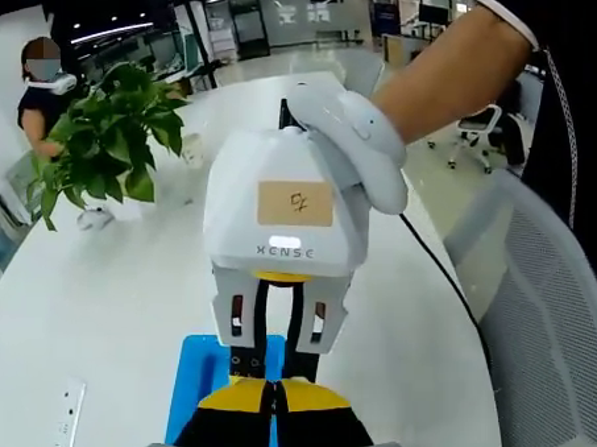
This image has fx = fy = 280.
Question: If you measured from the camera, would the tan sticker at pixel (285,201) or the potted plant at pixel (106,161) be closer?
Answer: The tan sticker.

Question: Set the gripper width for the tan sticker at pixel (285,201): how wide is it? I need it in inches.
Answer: 0.6 in.

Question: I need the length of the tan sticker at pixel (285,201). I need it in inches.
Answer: 1.0 in.

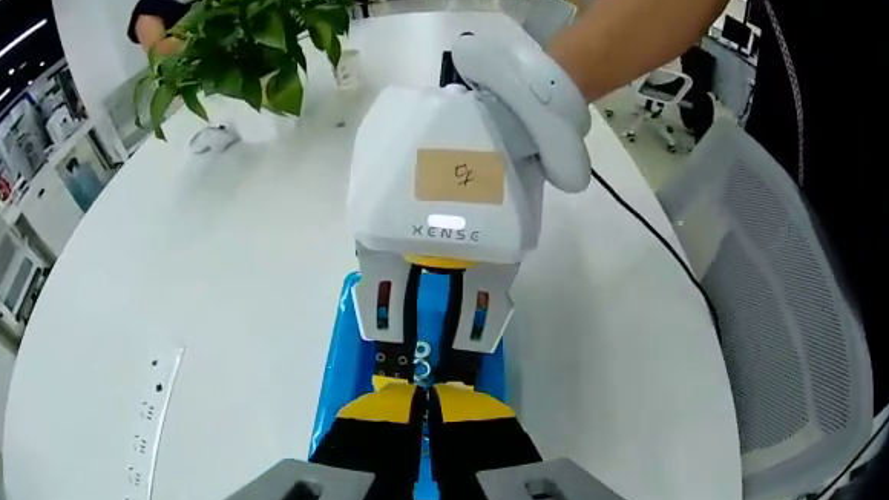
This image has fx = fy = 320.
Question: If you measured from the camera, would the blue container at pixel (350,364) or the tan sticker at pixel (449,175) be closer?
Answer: The tan sticker.

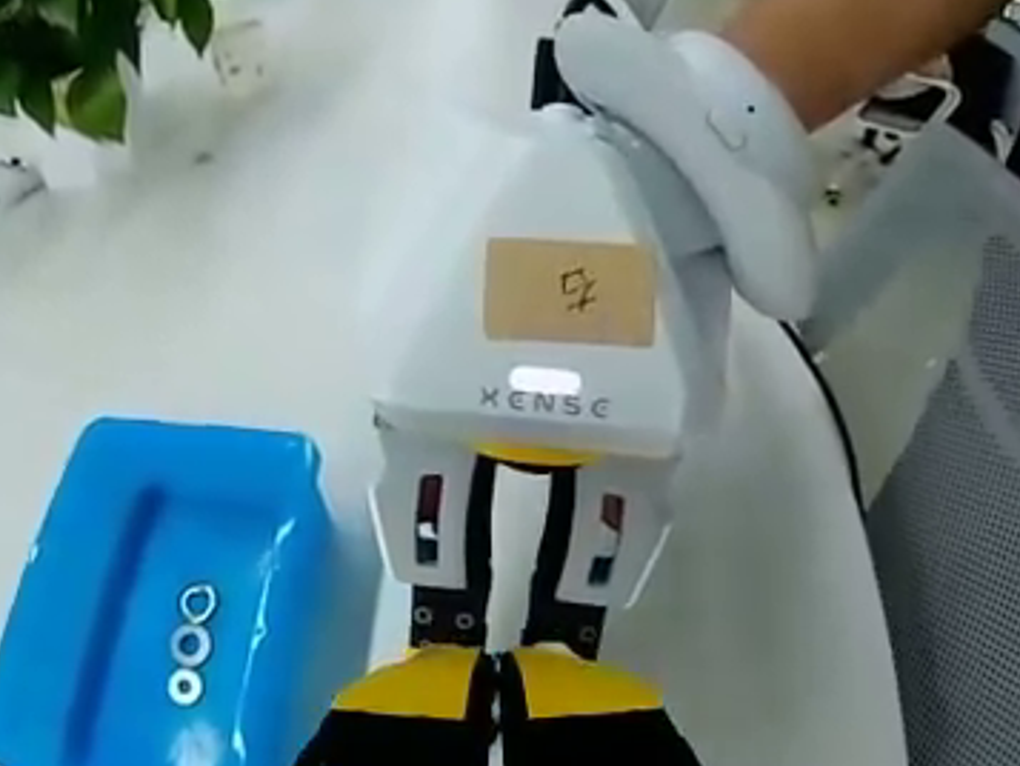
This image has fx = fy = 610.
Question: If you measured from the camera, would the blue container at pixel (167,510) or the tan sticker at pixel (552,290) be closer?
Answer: The tan sticker.

